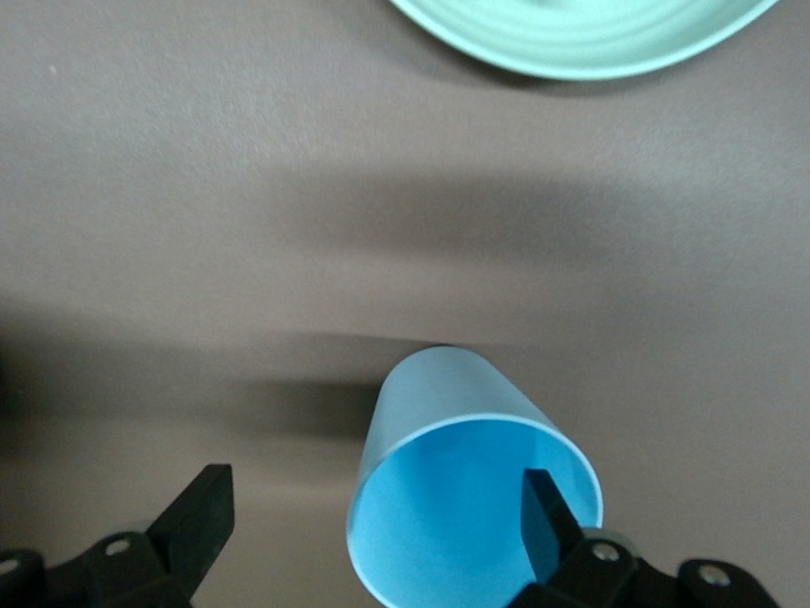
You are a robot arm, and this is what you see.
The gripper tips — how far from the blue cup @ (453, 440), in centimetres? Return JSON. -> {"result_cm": 7.1}
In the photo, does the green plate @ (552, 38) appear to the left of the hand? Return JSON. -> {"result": false}
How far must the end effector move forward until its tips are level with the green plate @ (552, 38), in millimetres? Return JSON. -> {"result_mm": 26}
